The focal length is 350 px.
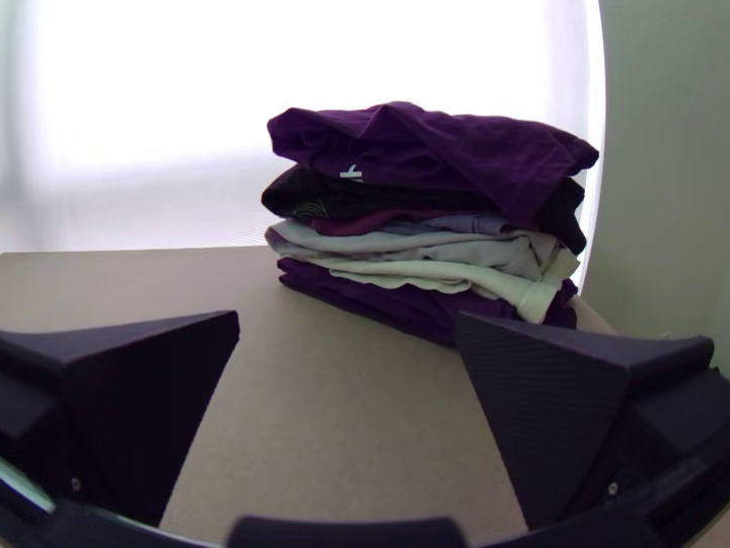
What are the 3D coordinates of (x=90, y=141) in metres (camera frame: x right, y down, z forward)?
(-0.577, -0.260, 0.523)

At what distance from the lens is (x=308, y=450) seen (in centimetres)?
21.6

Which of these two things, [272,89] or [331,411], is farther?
[272,89]

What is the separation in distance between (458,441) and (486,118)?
0.833ft

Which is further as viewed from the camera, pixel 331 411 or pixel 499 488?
pixel 331 411

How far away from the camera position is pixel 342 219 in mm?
360

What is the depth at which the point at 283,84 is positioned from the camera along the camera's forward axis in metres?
0.528

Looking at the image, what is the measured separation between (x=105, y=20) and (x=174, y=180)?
39.6cm

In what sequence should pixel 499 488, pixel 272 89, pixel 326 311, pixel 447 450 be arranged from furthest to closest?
1. pixel 272 89
2. pixel 326 311
3. pixel 447 450
4. pixel 499 488

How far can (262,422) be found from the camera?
236mm

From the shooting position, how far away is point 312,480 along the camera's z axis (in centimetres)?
19.2

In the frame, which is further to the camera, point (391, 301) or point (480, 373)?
point (391, 301)

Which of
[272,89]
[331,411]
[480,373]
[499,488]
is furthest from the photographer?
[272,89]

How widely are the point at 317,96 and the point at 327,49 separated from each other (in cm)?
8.9

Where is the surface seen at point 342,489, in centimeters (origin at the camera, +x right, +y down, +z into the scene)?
(-1.2, 13.5, 18.7)

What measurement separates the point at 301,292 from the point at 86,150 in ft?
1.942

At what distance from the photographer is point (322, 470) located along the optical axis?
200mm

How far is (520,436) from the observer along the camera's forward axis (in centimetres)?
7.1

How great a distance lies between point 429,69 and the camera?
530mm

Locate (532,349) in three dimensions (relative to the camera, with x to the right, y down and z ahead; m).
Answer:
(0.036, 0.017, 0.068)

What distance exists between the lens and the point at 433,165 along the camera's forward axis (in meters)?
0.265

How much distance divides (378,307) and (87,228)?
2.303 feet

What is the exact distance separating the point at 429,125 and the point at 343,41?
38.0 centimetres
